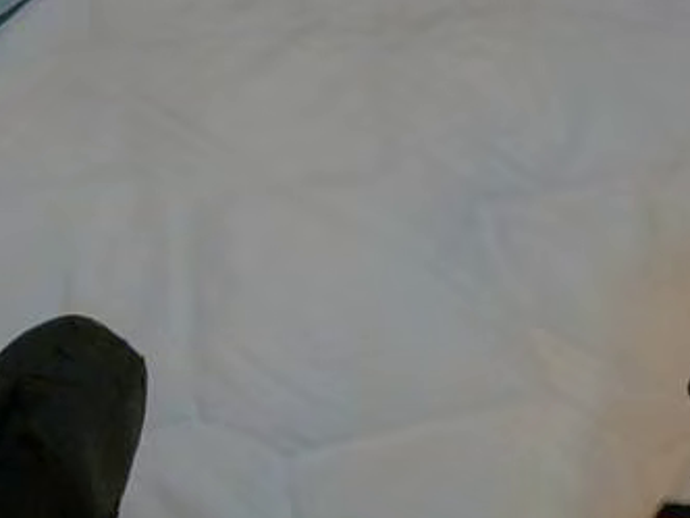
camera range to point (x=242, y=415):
279 mm
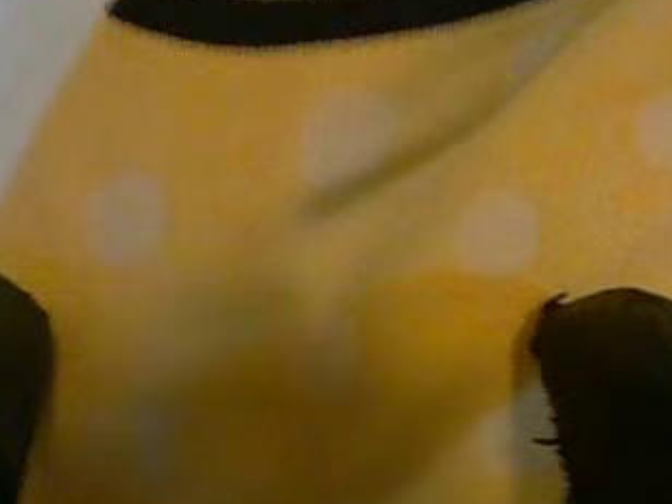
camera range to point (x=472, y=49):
104 mm
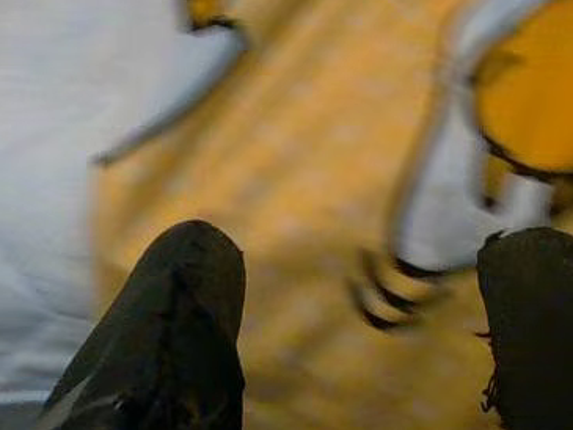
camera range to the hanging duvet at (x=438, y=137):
314 mm
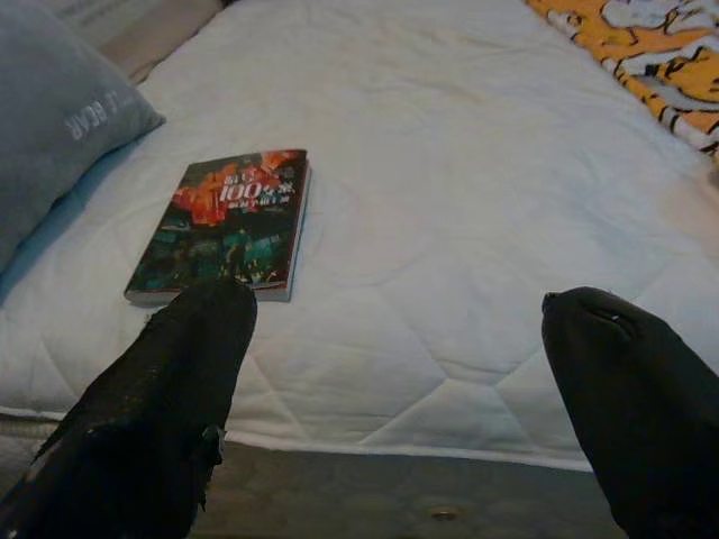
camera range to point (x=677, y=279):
376 mm
